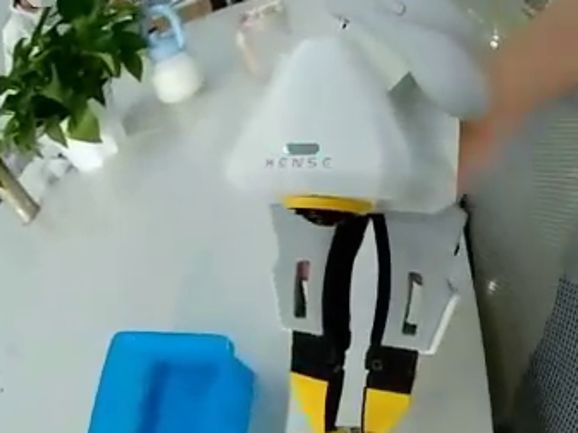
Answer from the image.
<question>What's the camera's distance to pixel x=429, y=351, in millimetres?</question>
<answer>141 millimetres</answer>
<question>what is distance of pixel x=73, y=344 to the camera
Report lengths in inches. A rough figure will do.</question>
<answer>14 inches</answer>
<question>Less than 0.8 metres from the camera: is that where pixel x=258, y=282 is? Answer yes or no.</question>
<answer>yes</answer>
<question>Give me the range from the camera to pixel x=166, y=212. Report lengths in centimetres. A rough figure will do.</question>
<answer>45 centimetres</answer>
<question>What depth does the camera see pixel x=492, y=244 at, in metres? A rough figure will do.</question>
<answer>0.27 metres</answer>
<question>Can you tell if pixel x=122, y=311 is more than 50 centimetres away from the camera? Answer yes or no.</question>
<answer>no</answer>
